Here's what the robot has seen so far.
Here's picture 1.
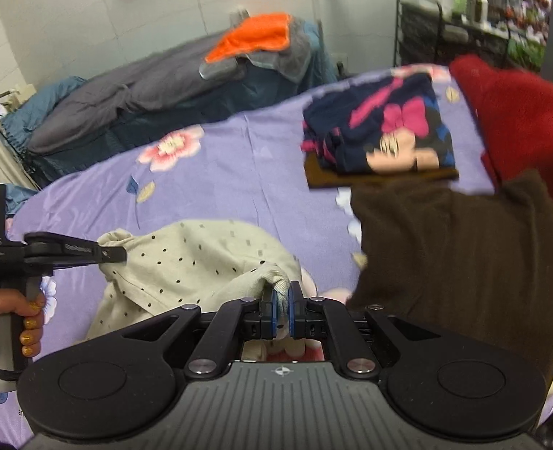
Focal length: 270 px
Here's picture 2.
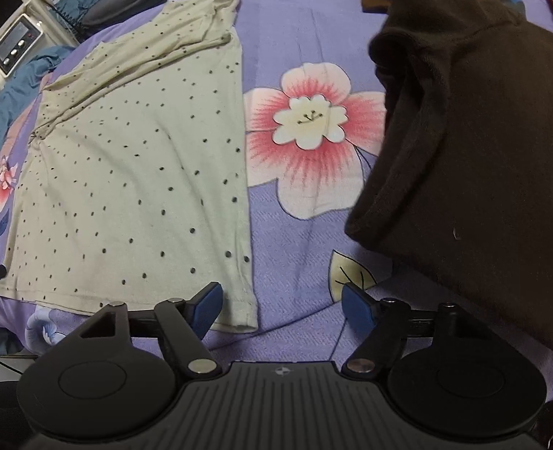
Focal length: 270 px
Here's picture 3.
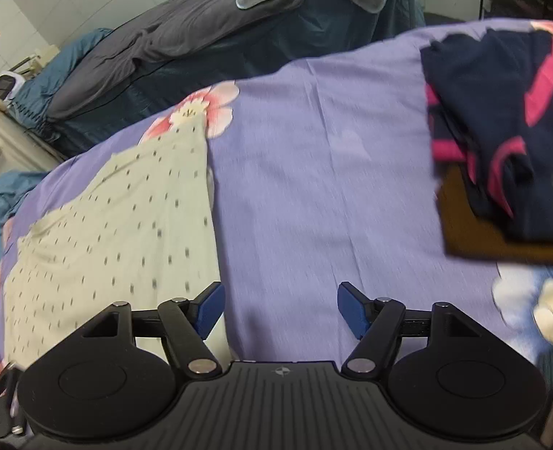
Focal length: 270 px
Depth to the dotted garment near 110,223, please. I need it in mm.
277 mm.
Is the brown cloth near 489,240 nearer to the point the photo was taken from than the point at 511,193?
No
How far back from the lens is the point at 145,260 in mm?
Estimated at 237 mm.
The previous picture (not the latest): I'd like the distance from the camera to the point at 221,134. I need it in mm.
Close to 224 mm.
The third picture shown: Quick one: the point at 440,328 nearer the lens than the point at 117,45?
Yes
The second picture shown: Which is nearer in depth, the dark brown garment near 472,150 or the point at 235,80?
The closer one is the dark brown garment near 472,150.
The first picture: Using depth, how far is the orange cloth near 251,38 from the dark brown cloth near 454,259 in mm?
Roughly 852 mm.
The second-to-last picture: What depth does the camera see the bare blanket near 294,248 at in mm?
Around 172 mm.
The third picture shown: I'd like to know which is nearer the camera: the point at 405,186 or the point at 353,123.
The point at 405,186 is in front.
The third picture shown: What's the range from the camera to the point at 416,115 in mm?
208 mm, roughly.
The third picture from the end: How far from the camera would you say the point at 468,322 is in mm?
Close to 151 mm.
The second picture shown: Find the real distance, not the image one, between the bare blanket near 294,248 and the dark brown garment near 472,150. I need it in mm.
Close to 118 mm.
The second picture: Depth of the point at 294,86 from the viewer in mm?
Approximately 230 mm.
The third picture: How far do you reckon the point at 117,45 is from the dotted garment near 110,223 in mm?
~932 mm
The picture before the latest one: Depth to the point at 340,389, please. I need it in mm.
I'd say 49 mm.
